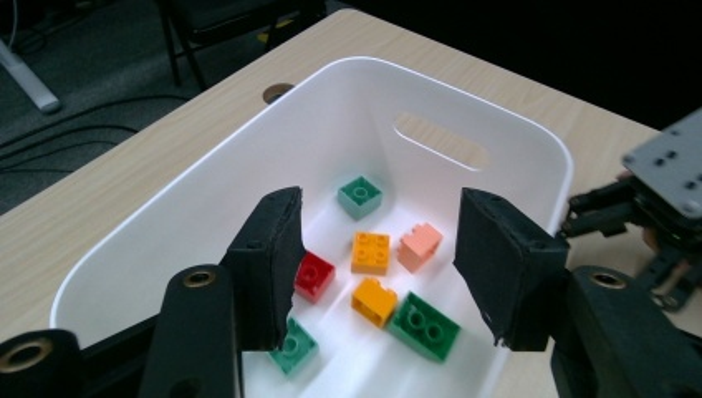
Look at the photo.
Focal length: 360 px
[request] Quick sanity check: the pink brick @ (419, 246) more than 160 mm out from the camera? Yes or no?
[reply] Yes
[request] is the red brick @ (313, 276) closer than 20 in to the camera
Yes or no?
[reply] Yes
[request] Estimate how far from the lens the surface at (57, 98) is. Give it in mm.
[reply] About 1350 mm.
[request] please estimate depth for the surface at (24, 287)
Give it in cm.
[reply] Roughly 31.1 cm.
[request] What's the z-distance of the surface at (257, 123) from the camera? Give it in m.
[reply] Approximately 0.232 m.
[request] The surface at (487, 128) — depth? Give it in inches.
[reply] Close to 10.1 in.
